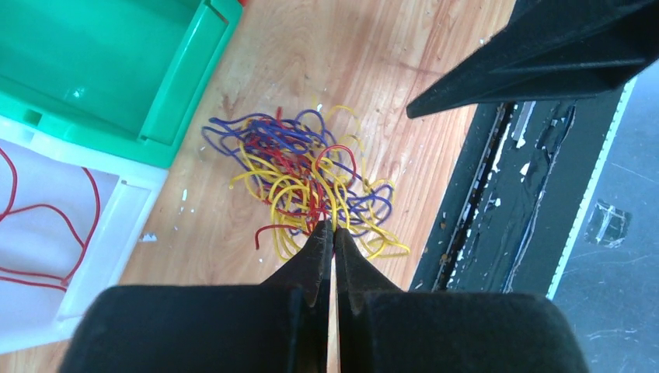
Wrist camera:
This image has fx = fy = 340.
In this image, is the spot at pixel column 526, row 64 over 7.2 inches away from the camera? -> No
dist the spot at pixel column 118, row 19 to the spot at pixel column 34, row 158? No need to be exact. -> 4 inches
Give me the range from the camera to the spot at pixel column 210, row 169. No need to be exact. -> 10 inches
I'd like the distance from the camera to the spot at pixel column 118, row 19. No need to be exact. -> 9 inches
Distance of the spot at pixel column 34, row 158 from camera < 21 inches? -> Yes
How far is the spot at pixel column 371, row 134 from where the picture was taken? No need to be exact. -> 11 inches
